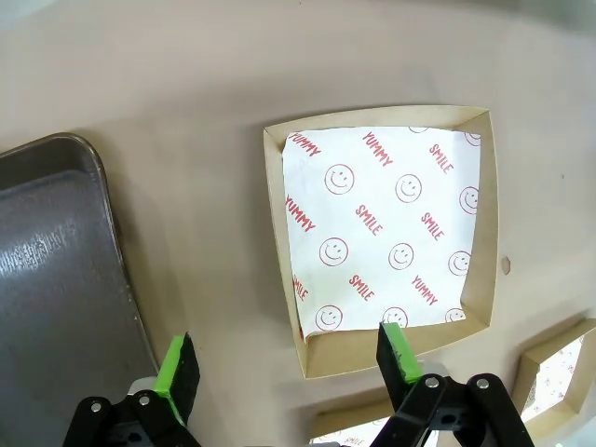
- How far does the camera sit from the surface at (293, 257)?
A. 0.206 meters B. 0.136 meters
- A
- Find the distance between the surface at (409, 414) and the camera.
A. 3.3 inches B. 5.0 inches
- A
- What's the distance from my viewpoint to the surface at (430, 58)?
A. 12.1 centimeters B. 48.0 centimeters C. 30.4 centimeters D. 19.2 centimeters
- D
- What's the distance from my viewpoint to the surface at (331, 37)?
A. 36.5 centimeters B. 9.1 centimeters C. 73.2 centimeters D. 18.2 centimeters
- D
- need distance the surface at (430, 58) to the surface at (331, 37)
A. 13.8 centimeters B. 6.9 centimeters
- B
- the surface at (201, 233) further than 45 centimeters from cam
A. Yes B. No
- B
